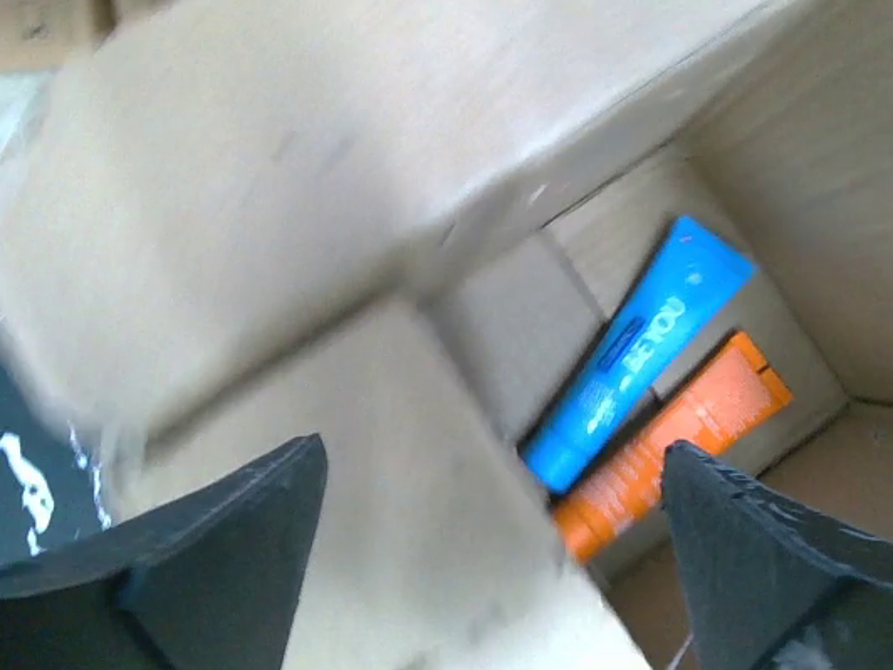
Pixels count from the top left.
[request] If this photo were mirrored left to right, would the blue tube at (x=695, y=274) end up on the right half?
Options: yes | no
[reply] no
[request] Which side of the gripper, from the camera's view, would a correct description put the orange tube at (x=737, y=392) on, left or right?
Options: left | right
[reply] right
[request] Holding the blue tube at (x=695, y=274) still, which way must the gripper be shifted, right or left as the camera sees it, to end up at the blue tube at (x=695, y=274)?
Options: right | left
[reply] right
